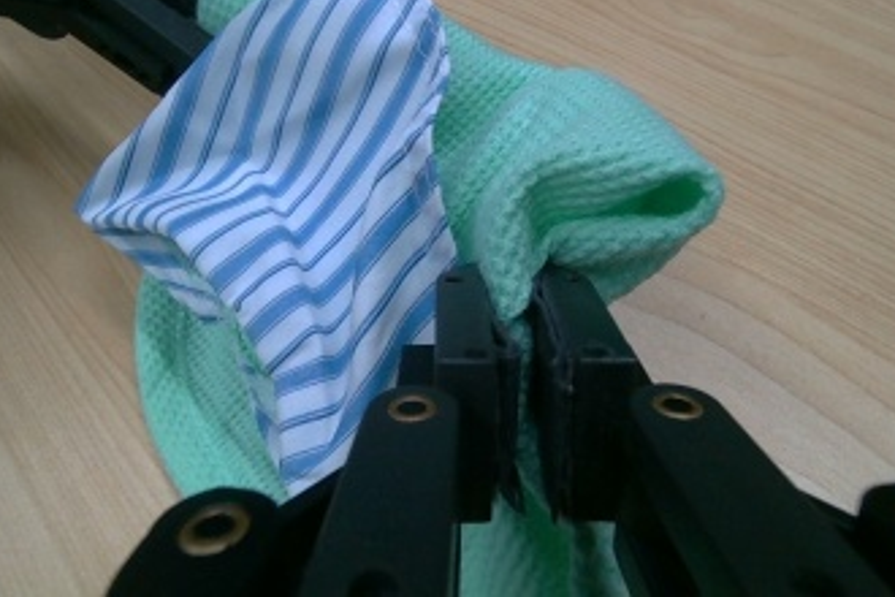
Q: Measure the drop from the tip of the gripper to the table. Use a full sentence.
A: The fingertips are 2.0 inches off the table.
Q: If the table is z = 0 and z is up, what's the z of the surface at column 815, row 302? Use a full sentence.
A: The surface at column 815, row 302 is 0.0 inches above the table.
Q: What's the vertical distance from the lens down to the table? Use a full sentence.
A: The lens's height over the table is 5.8 inches.
